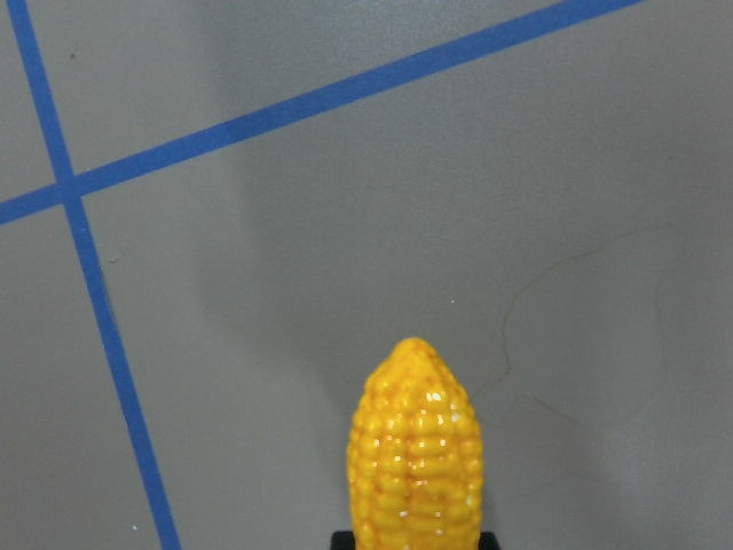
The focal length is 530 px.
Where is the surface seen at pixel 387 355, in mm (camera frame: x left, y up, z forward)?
(-9, -36, 228)

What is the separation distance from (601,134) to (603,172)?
15mm

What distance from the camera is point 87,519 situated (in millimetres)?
259

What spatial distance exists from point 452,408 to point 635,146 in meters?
0.132

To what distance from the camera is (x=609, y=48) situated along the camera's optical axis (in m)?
0.205

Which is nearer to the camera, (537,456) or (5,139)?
(537,456)

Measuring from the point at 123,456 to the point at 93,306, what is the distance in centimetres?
7.3

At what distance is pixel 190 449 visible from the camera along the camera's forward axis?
24.7 centimetres

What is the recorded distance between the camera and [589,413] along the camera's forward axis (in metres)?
0.216

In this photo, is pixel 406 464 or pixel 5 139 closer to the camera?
pixel 406 464

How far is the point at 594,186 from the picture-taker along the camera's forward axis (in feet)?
0.687

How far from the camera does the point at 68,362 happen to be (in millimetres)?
255

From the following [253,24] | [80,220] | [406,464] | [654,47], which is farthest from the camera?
[80,220]

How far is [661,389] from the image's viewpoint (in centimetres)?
21.1

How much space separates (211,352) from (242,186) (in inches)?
3.03

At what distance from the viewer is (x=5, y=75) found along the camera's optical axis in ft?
0.818

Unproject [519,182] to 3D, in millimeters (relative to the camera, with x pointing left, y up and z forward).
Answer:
(-62, 37, 214)

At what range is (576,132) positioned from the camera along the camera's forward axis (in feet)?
0.686

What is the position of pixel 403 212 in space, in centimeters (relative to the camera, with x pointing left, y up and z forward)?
(-1.6, 2.6, 22.3)

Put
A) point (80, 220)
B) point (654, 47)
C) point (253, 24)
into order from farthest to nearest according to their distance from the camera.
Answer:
1. point (80, 220)
2. point (253, 24)
3. point (654, 47)

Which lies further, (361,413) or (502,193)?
(502,193)

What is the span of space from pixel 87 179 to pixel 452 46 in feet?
0.574

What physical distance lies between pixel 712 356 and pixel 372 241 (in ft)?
0.467
